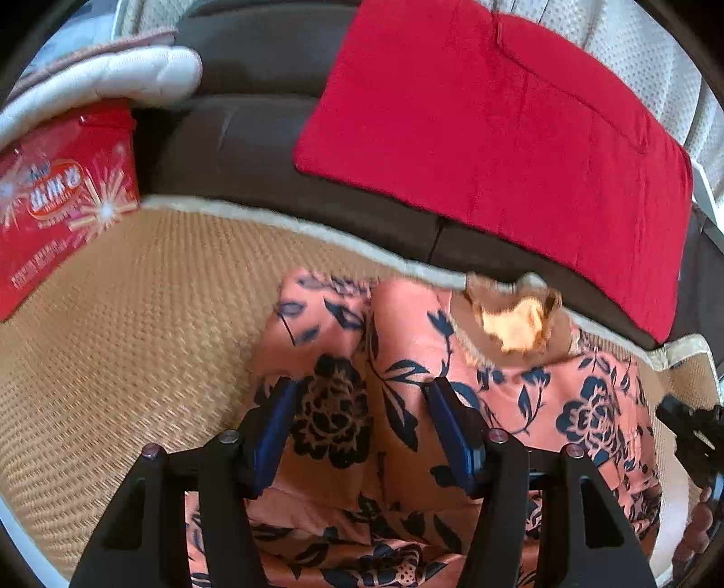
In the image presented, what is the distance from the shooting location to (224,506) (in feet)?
0.150

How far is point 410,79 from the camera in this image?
0.968ft

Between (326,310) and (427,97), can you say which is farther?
(427,97)

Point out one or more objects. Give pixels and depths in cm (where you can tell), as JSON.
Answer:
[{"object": "tan collar", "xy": [512, 317], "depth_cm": 25.8}, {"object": "woven straw mat", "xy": [136, 317], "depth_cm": 16.8}, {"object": "red printed box", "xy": [59, 204]}, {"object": "red cushion", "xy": [489, 136], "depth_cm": 30.6}]

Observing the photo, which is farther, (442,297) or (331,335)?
(442,297)

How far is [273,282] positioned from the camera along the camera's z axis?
23.0 cm

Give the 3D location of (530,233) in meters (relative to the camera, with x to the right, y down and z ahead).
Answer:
(0.238, -0.109, 0.333)

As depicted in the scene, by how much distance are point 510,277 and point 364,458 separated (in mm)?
336

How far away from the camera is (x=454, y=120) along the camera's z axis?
0.305 metres

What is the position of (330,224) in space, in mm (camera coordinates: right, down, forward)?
(-41, -112, 351)

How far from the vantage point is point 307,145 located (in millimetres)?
315

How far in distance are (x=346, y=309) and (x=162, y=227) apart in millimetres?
268

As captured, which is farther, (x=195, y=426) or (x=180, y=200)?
(x=180, y=200)

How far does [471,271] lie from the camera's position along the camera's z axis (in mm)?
366

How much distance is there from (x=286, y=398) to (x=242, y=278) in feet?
0.529

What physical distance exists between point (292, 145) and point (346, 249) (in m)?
0.166

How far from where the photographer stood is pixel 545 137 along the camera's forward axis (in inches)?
11.65

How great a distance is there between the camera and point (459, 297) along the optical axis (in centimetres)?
26.3
